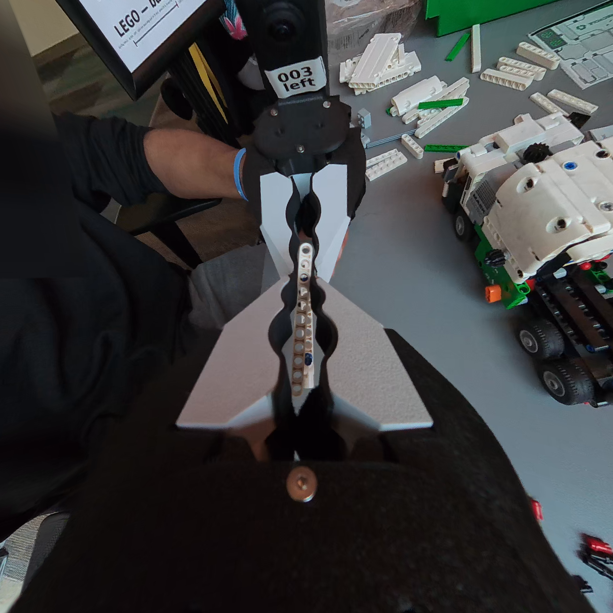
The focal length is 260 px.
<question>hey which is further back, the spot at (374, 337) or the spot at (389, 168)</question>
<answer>the spot at (389, 168)</answer>
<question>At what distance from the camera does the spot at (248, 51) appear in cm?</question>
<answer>about 81.6 cm</answer>
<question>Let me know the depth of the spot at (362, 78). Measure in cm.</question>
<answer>about 34.8 cm</answer>
